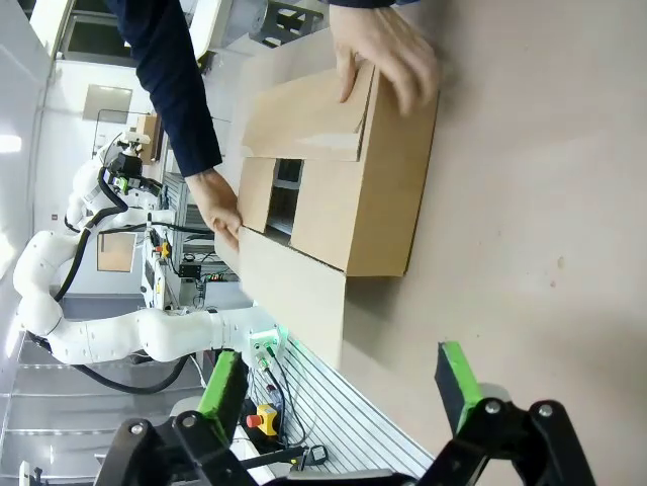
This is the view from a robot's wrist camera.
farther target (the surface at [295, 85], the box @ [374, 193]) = surface at [295, 85]
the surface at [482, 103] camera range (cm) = 36.3
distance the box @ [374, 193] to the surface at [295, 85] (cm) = 24.4
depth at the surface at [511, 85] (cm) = 33.1
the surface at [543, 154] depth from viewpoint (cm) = 30.7
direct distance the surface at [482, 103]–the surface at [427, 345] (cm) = 29.5
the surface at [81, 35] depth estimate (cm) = 401.9
